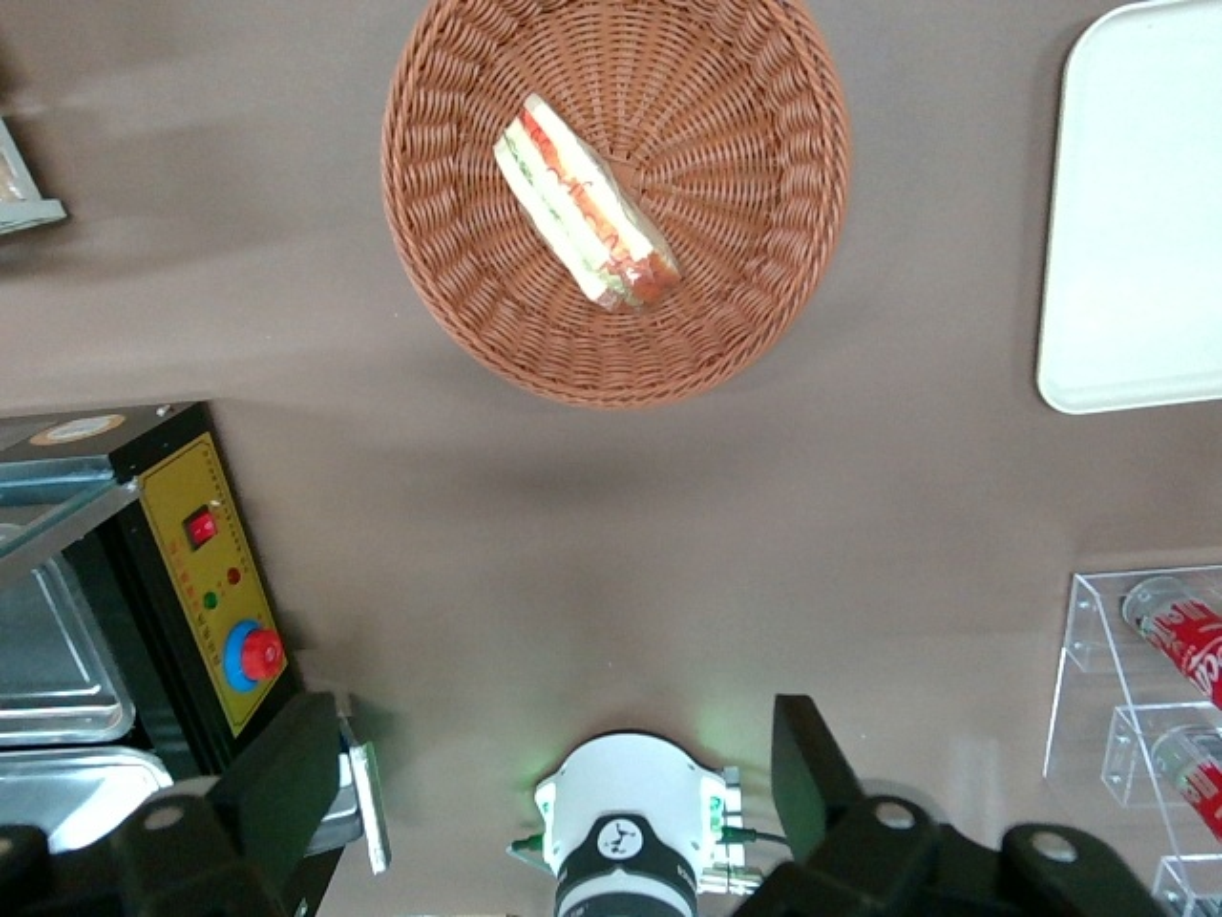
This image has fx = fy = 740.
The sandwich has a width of 5.4 centimetres.
